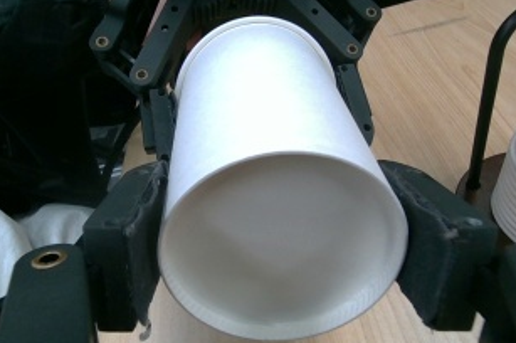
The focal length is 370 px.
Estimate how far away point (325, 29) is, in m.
0.153
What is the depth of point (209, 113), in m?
0.086
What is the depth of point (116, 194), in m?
0.081
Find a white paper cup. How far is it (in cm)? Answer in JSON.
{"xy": [283, 241], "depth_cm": 7.8}
